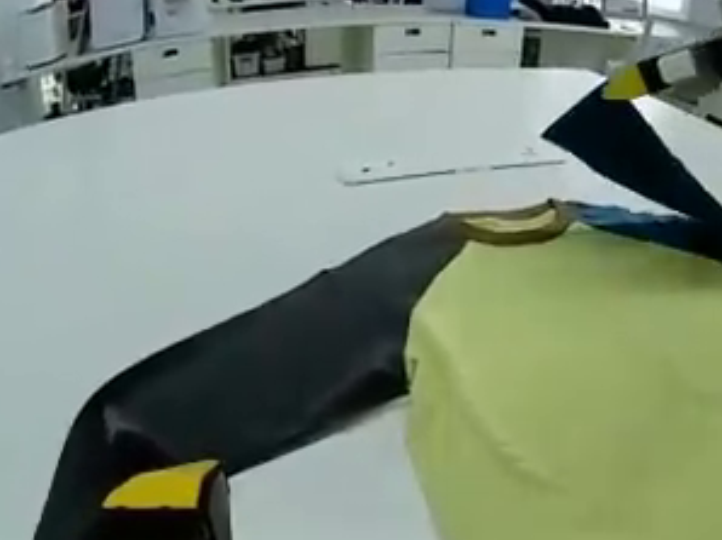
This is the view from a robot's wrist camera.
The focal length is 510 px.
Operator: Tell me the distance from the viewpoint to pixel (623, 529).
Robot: roughly 20.7 centimetres
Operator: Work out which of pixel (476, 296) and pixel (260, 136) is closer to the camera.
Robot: pixel (476, 296)
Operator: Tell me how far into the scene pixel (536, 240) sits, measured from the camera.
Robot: roughly 43.8 centimetres
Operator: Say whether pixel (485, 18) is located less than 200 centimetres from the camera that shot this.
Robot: no
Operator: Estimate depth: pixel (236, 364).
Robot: roughly 33.2 centimetres
